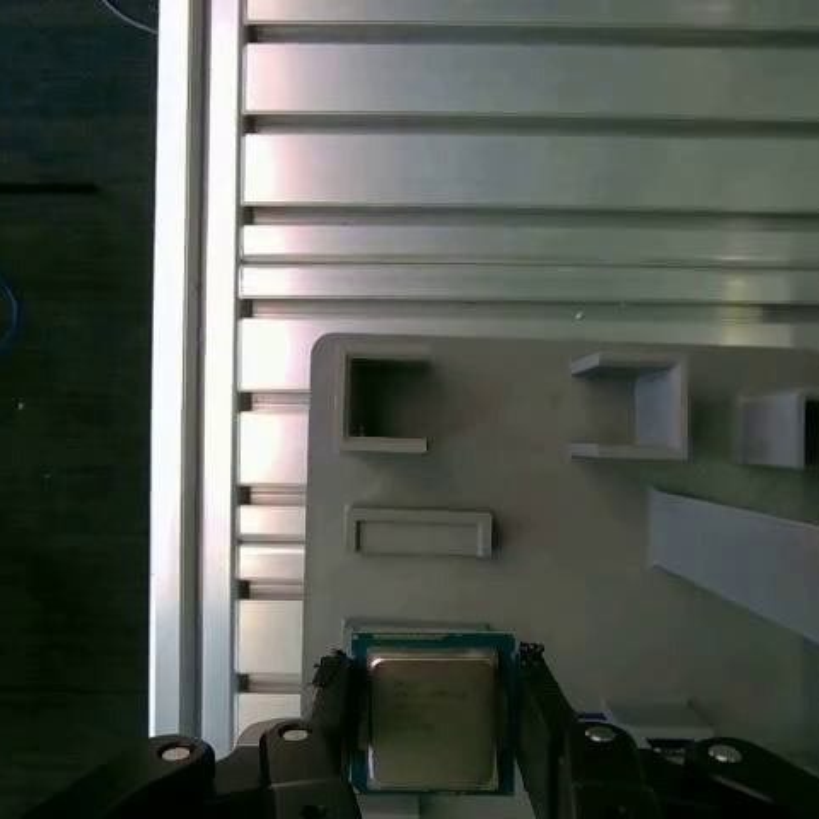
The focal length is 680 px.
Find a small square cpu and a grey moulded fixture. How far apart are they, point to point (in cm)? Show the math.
Small square cpu: at (437, 726), depth ≈ 14.8 cm
Grey moulded fixture: at (645, 388), depth ≈ 26.8 cm
Gap across the image ≈ 12.1 cm
Depth gap = 26.8 - 14.8 = 12.0 cm
Straight-line distance = sqrt(gap across the image^2 + depth gap^2) = sqrt(12.1^2 + 12.0^2) = 17.0 cm
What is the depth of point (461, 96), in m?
0.289
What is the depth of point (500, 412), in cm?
28.0
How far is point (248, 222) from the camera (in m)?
0.292
